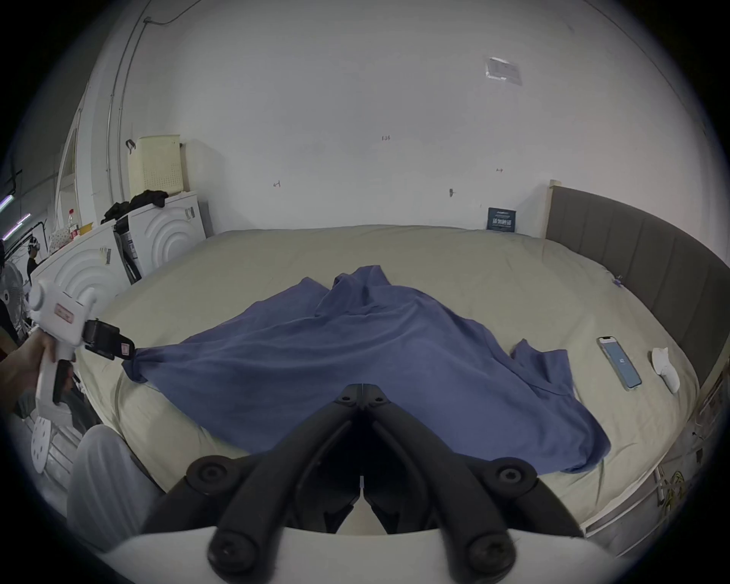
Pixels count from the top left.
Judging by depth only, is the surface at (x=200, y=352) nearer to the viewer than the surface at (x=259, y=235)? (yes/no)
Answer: yes
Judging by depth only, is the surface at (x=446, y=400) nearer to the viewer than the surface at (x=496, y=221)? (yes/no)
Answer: yes
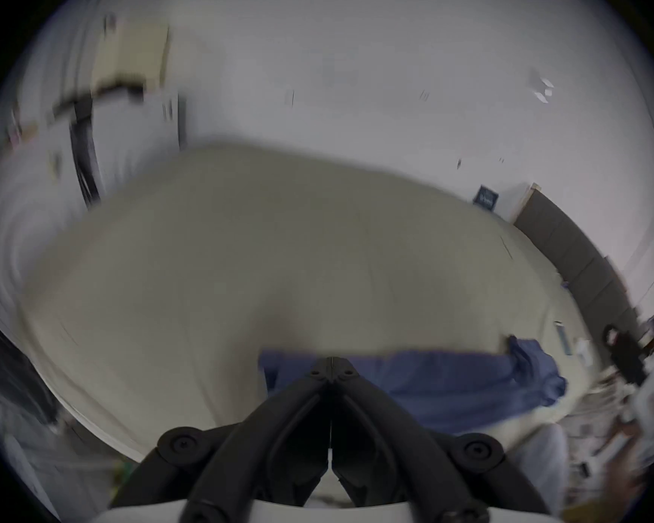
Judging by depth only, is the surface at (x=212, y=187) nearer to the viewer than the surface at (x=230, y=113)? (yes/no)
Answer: yes
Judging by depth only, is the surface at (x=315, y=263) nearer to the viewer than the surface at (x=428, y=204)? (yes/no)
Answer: yes
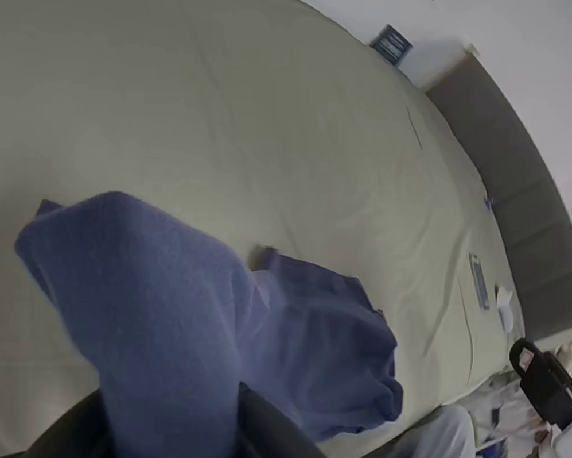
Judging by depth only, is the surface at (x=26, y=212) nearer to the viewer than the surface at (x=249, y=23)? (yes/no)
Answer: yes
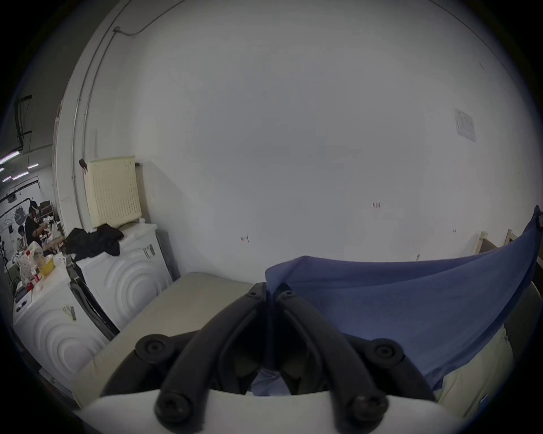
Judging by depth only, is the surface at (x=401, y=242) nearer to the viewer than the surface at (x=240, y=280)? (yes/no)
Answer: yes
